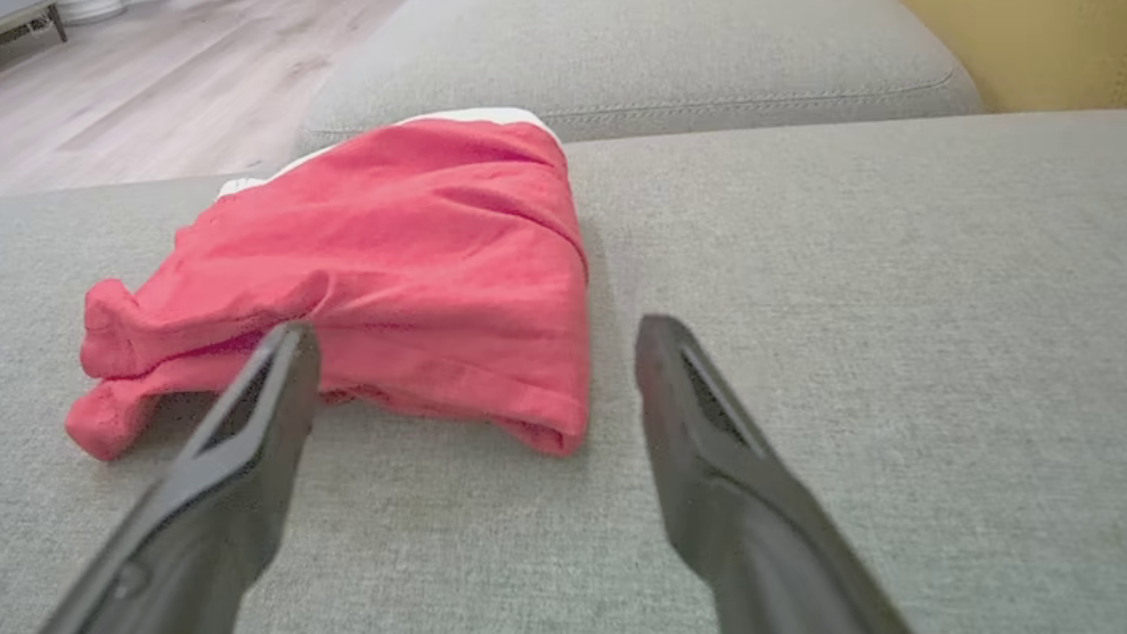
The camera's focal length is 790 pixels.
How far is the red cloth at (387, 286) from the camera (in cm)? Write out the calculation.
Physical span ~ 15.2 cm
Endpoints: (91, 290), (584, 285)
Span in the image = sqrt((584 - 91)**2 + (290 - 285)**2) = 493 px
Distance = focal length * physical span / span in the image = 790 * 15.2 / 493 = 24.4 cm
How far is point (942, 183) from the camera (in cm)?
33.3
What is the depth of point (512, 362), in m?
0.213
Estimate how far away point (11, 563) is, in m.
0.221
